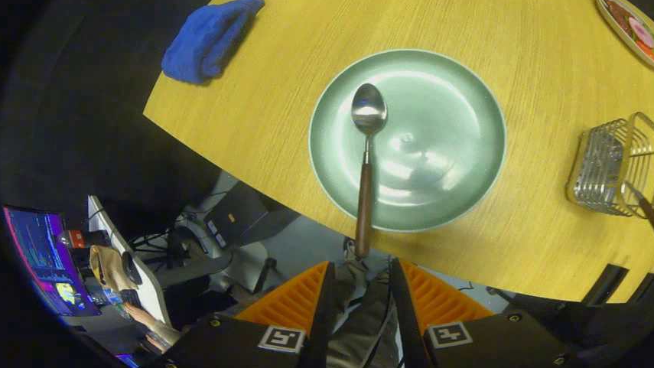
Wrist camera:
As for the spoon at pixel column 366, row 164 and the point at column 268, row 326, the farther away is the spoon at pixel column 366, row 164.
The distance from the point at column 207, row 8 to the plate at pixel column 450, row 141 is 0.495 metres.
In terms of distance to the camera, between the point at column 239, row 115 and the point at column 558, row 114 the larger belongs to the point at column 239, row 115.
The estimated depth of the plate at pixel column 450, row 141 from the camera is 0.235 metres.
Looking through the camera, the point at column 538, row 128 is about 0.197 metres away.
